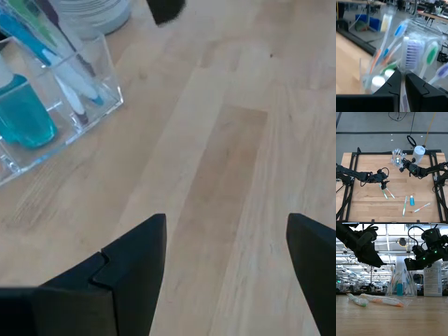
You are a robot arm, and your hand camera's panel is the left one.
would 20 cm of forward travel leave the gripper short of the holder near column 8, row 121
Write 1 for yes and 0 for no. 0
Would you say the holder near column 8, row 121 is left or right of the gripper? Left
